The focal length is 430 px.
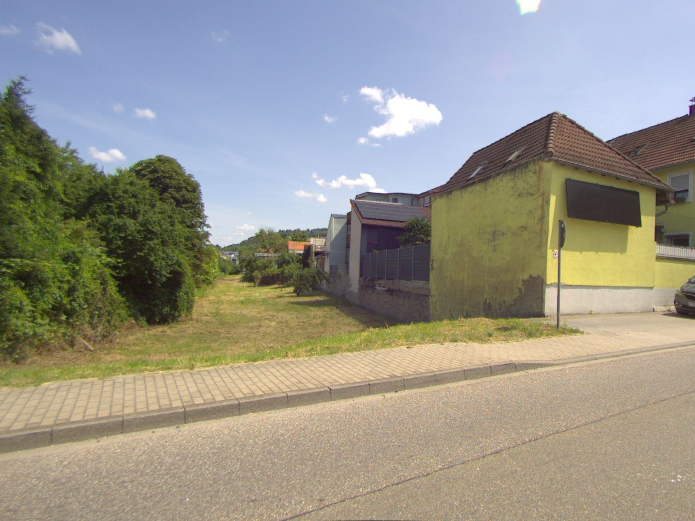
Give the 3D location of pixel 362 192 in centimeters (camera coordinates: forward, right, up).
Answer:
(4922, 176, 744)

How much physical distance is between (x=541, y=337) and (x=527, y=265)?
5.06 metres

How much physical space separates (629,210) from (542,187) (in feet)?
11.5

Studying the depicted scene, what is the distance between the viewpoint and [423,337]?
745cm

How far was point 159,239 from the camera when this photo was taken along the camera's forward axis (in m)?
23.6

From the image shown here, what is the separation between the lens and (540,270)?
1219 cm

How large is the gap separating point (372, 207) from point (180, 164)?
1720 centimetres

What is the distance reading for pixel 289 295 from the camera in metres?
42.9

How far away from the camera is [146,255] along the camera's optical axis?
21397 mm

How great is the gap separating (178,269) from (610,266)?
2099 cm

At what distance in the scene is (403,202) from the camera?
4640 cm

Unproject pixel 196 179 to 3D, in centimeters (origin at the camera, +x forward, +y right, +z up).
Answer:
(3817, -1299, 674)

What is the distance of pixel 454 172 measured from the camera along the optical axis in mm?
20359

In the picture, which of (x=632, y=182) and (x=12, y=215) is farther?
(x=632, y=182)

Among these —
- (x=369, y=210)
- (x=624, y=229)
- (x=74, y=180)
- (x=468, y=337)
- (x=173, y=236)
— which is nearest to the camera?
(x=468, y=337)

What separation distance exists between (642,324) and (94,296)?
55.0ft

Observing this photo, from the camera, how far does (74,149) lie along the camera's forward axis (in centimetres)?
2543

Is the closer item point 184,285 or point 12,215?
point 12,215

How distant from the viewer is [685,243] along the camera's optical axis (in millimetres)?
18174

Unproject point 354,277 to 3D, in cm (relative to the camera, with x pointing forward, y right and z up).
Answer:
(3682, 68, -143)

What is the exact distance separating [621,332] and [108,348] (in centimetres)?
1411

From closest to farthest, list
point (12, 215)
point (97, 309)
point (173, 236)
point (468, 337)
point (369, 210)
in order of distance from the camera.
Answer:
point (468, 337) → point (12, 215) → point (97, 309) → point (173, 236) → point (369, 210)
